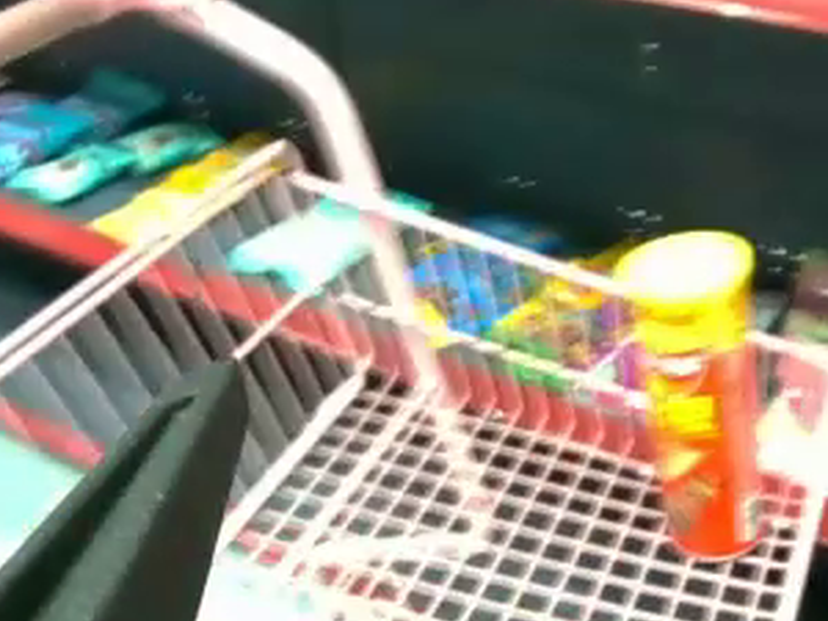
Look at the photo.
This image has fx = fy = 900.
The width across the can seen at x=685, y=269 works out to 6.1 centimetres.
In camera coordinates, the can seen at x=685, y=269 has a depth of 48.5 centimetres.
